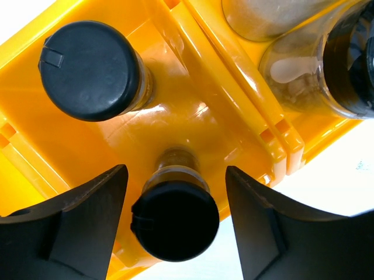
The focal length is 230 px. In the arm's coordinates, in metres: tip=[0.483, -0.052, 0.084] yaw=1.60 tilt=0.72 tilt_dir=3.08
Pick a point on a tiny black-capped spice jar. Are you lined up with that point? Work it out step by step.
Tiny black-capped spice jar: pixel (176, 221)
Going straight down, the gripper lands at: (176, 169)
Error right in the image ≈ -0.002 m
Error up in the image ≈ -0.010 m
Image right, in the arm's axes = (cos(yaw), sin(yaw)) = (cos(1.60), sin(1.60)) = (-0.029, 1.000)
Image up, in the arm's axes = (-sin(yaw), cos(yaw)) = (-1.000, -0.029)
Move = error right · image right + error up · image up = -0.002 · (-0.029, 1.000) + (-0.010) · (-1.000, -0.029) = (0.010, -0.002) m
Target = tip + move = (0.483, -0.052) + (0.010, -0.002) = (0.493, -0.054) m
Length of the move = √(0.010² + (-0.002)²) = 0.010 m
Lined up (within 0.02 m)? 0.010 < 0.02, so yes
